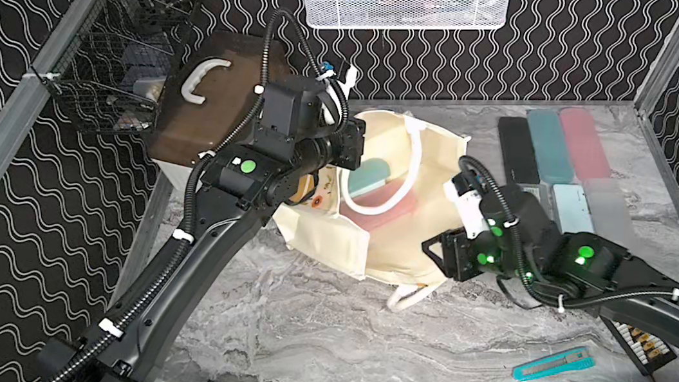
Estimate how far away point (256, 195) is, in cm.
48.6
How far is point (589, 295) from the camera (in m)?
0.519
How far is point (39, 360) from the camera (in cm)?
40.0
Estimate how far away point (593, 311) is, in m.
0.529
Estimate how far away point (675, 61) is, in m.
1.129
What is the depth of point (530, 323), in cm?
88.2
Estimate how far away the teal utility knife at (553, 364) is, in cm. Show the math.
True span ≈ 14.7 cm
Edges: (512, 372), (594, 355)
Span in the image = √((594 − 512)² + (372 − 355)²) = 84 px
Focal length ≈ 480 px
Distance from the camera = focal length × true span / span in the image = 480 × 14.7 / 84 = 84.0 cm
